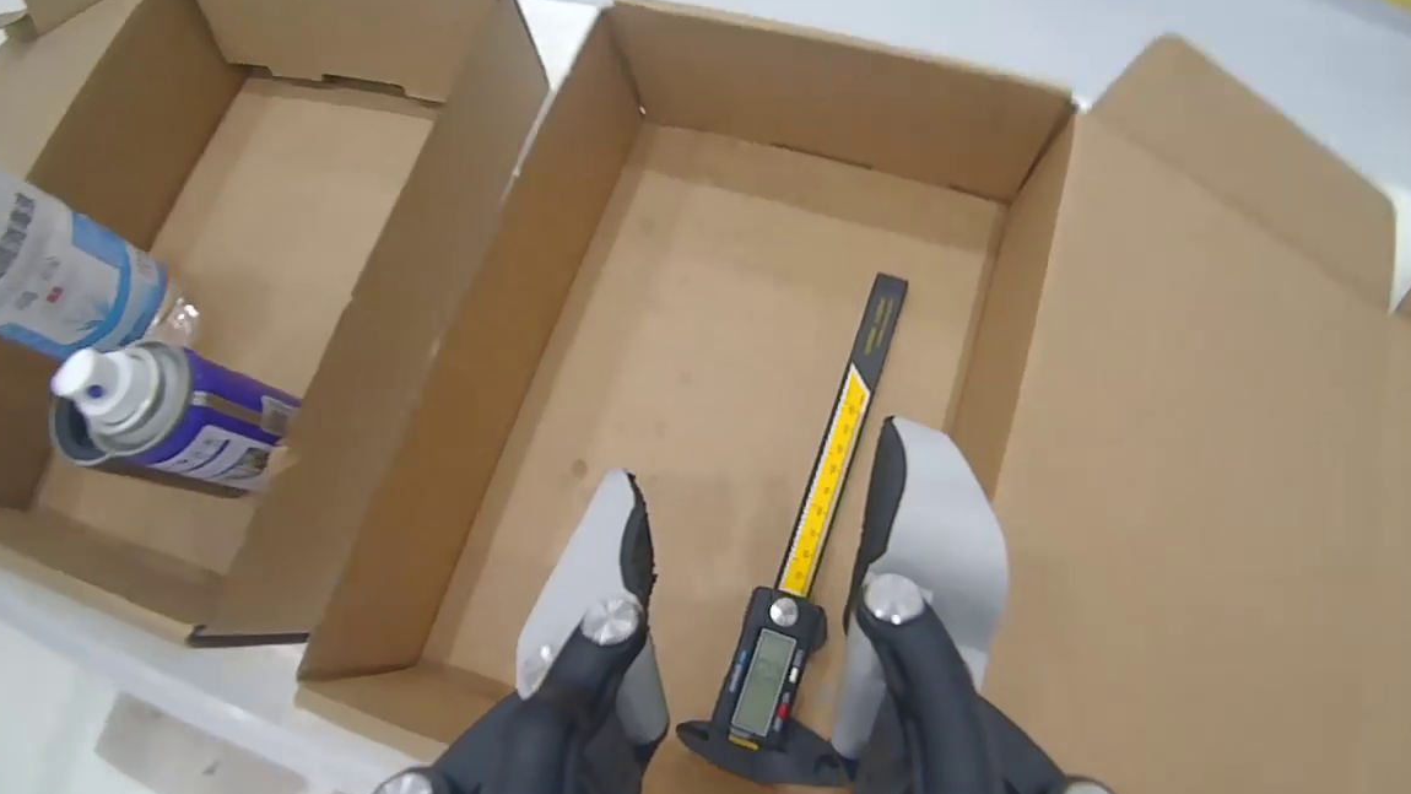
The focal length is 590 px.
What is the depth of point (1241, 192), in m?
0.25
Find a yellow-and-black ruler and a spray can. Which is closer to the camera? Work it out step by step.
Yellow-and-black ruler: pixel (750, 734), depth ≈ 23.4 cm
Spray can: pixel (156, 405), depth ≈ 18.5 cm
Compare the depths: 18.5 < 23.4
Closer to the camera: spray can
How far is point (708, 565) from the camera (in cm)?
26.4
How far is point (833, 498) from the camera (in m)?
0.26
